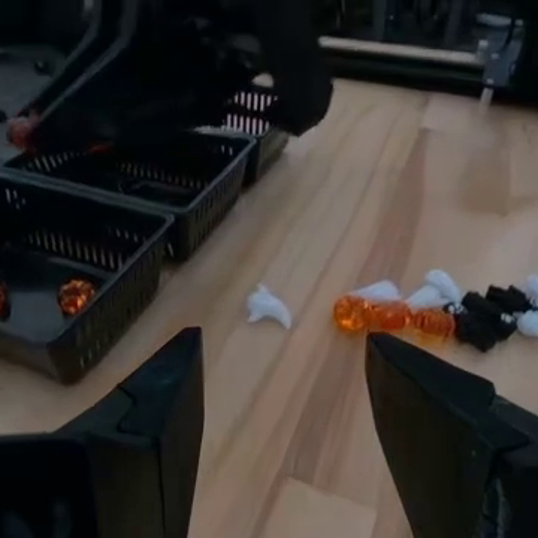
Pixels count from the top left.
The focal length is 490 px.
left/right distance from the fingertips to the black basket at (11,232) Answer: Roughly 19.0 cm to the left.
Given the gripper's current pointing direction, how far ahead of the fingertips is the black basket at (11,232)? Answer: 23.3 cm from the fingertips.
